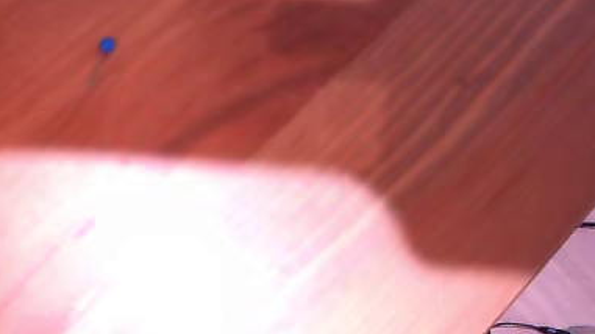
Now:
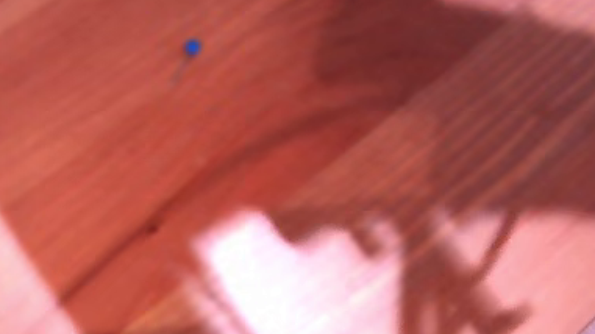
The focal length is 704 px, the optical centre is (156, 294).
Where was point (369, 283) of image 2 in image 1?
[305, 266]
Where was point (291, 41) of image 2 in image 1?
[207, 31]
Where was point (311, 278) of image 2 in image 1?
[247, 267]
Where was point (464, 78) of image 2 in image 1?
[383, 55]
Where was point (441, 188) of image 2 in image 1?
[369, 165]
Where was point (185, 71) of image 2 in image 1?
[102, 69]
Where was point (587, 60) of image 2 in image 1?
[503, 27]
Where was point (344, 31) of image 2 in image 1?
[259, 18]
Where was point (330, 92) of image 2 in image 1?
[250, 80]
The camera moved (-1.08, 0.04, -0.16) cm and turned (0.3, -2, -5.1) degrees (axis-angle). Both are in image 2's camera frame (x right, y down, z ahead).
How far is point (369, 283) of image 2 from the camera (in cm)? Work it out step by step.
In image 1: (305, 266)
Lens distortion: small
Corrected for the turn = (305, 266) rotated by (-0.3, 2, 5.1) degrees = (333, 284)
Parallax in x = 333 - 369 = -36 px
Pixels from centre = 333 - 156 = 177 px
Depth = (focal length × move right - pixels from centre × move ahead) / parallax = (704 × (-1.08) - 177 × (-0.16)) / (-36) = (-760.32 - (-28.32)) / (-36) = -732 / (-36) = 20.3 cm
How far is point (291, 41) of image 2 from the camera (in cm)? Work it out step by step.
In image 1: (207, 31)
Lens distortion: small
Corrected for the turn = (207, 31) rotated by (-0.3, 2, 5.1) degrees = (255, 41)
Parallax in x = 255 - 291 = -36 px
Pixels from centre = 255 - 156 = 99 px
Depth = (focal length × move right - pixels from centre × move ahead) / parallax = (704 × (-1.08) - 99 × (-0.16)) / (-36) = (-760.32 - (-15.84)) / (-36) = -744.48 / (-36) = 20.7 cm
